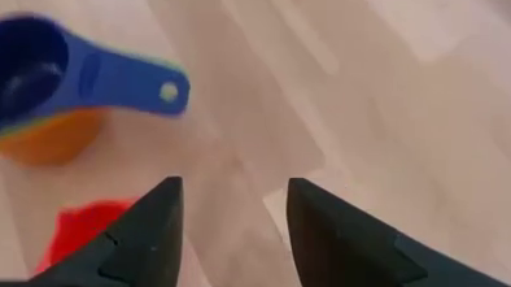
- I need to center on the dark blue cup at pixel (x=33, y=73). Shift left or right?
= left
- Compute the distance along the gripper's forward axis from the finger tips to the dark blue cup at pixel (x=33, y=73). (in cm) Number only.
= 16.4
